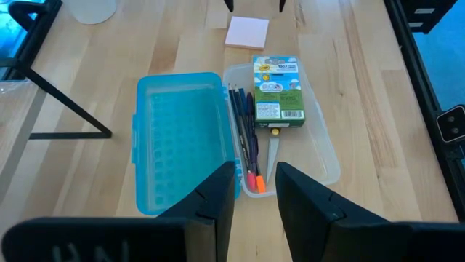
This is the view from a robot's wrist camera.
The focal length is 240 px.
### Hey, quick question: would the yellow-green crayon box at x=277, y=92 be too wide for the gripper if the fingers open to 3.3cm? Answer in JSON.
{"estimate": true}

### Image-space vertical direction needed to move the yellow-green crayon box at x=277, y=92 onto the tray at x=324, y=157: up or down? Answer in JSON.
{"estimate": "down"}

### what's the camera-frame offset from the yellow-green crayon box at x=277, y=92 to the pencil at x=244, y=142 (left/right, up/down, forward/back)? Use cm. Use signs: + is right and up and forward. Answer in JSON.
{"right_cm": -5.0, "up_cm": -7.5, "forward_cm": 0.1}

